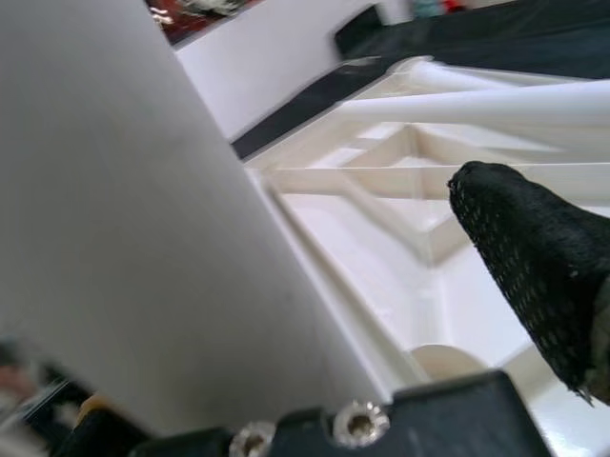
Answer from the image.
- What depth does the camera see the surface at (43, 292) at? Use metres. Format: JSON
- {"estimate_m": 0.062}
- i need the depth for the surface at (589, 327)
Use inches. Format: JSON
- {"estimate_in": 2.4}
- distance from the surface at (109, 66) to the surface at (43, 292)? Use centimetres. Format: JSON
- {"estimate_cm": 3.8}
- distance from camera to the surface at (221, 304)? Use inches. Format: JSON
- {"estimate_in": 2.7}
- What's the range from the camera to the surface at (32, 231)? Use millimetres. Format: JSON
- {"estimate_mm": 59}
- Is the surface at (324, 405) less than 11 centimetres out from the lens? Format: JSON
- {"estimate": true}
